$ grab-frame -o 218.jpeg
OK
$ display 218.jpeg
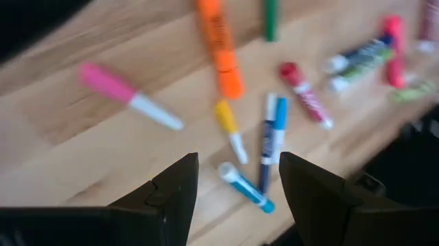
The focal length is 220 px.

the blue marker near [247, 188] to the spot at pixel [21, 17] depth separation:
5 in
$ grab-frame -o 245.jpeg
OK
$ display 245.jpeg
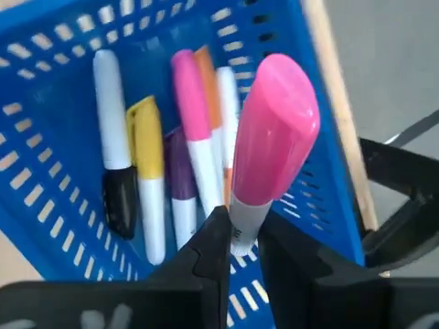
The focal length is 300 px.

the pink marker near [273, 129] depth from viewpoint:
2 in
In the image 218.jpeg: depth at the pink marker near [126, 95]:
6 in
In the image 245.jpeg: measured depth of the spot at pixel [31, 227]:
4 in
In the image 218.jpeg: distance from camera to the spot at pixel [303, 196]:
3 in
